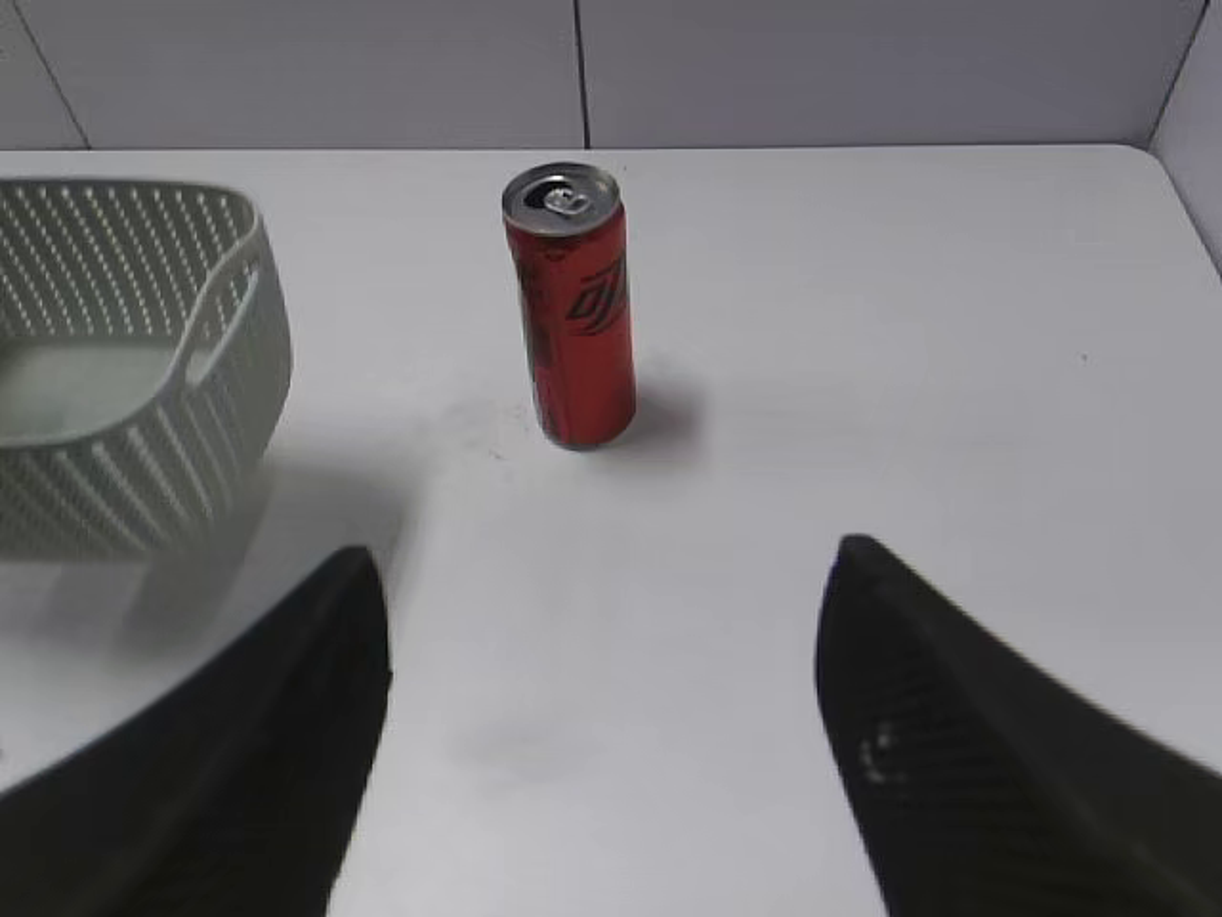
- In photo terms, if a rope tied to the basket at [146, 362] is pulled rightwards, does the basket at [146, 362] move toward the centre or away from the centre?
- Toward the centre.
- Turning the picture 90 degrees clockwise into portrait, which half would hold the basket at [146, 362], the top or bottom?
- Top.
